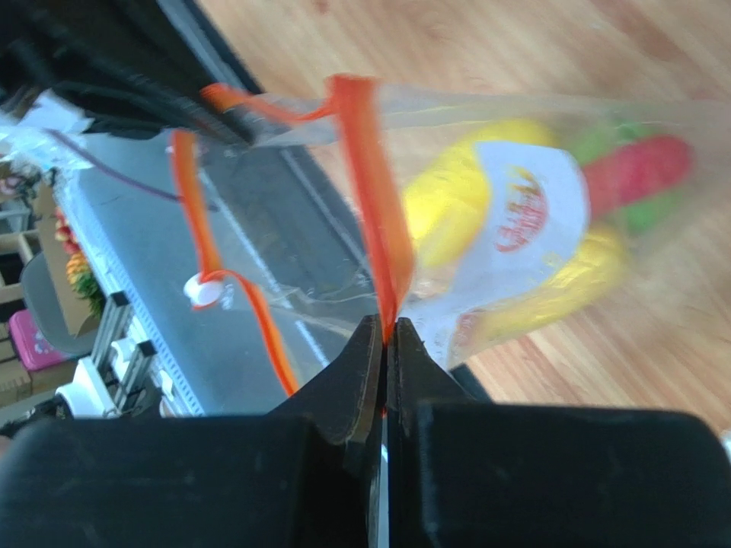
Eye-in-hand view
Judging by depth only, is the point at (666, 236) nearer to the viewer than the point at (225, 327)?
Yep.

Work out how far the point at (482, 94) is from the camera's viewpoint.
Its depth is about 14.4 in.

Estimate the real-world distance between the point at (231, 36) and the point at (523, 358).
~18.2 in

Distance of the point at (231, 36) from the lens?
It's about 21.6 in away.

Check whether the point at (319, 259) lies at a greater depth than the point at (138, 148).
Nope.

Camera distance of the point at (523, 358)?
Close to 15.6 in.

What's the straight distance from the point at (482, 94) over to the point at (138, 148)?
Close to 22.8 in.

